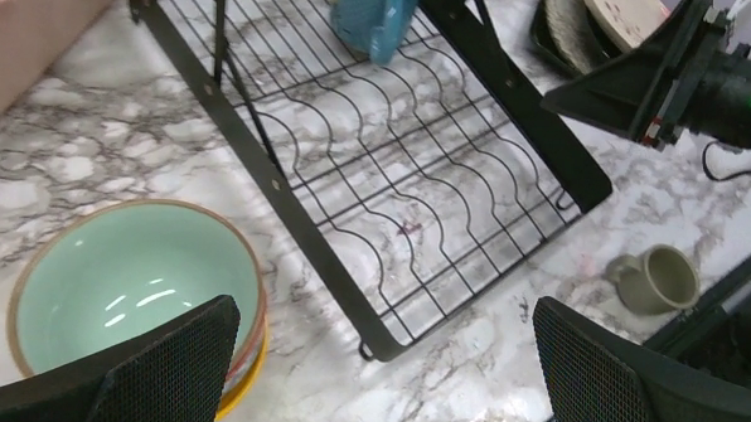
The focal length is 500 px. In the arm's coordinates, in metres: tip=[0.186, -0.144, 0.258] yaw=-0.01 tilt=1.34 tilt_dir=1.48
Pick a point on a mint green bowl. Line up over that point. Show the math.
Mint green bowl: pixel (141, 261)
Spot straight below the gripper: (289, 411)
Gap right in the picture ≈ -0.101 m
Gap up in the picture ≈ 0.066 m
Picture right, in the arm's axes = (cos(yaw), sin(yaw)) = (cos(-0.01), sin(-0.01)) = (1.000, -0.010)
Picture up, in the arm's axes = (-sin(yaw), cos(yaw)) = (0.010, 1.000)
Move = gap right * picture right + gap up * picture up = -0.101 * (1.000, -0.010) + 0.066 * (0.010, 1.000) = (-0.100, 0.067) m
New position = tip + move = (0.186, -0.144) + (-0.100, 0.067) = (0.086, -0.077) m
Distance to move = sqrt((-0.100)^2 + 0.067^2) = 0.120 m
Lined up already (within 0.02 m)? 0.120 >= 0.02, so no
